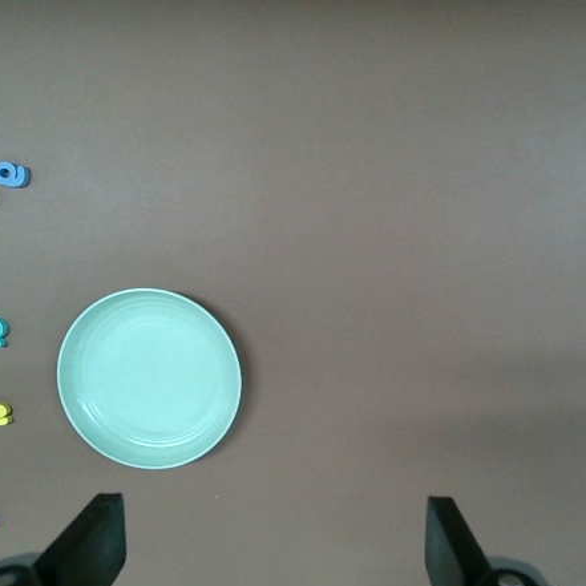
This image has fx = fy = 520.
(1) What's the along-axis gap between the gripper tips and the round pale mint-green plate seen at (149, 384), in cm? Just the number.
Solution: 40.5
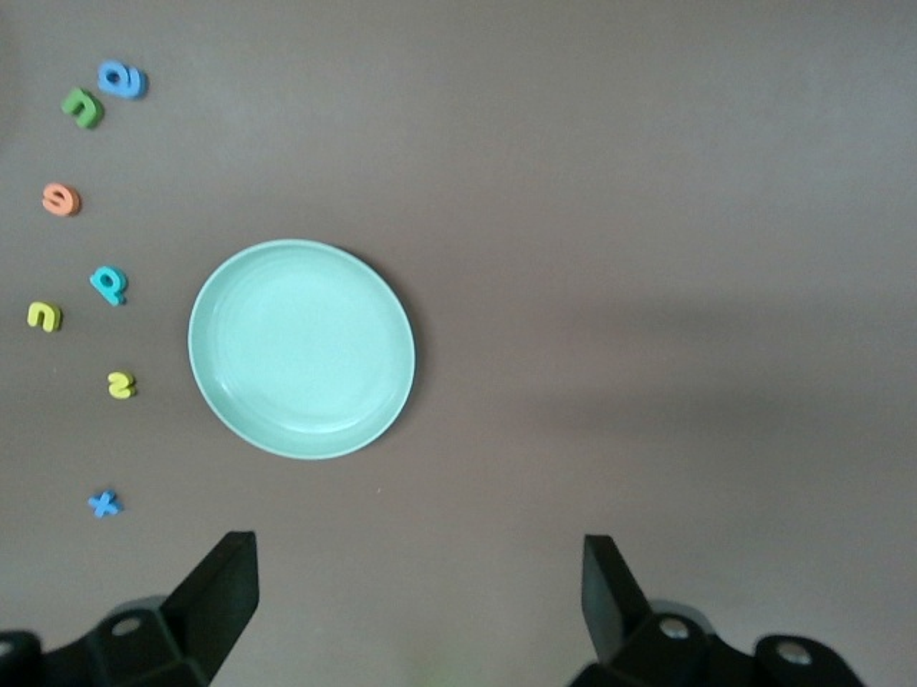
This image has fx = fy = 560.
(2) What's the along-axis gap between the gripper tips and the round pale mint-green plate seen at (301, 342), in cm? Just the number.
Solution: 34.3
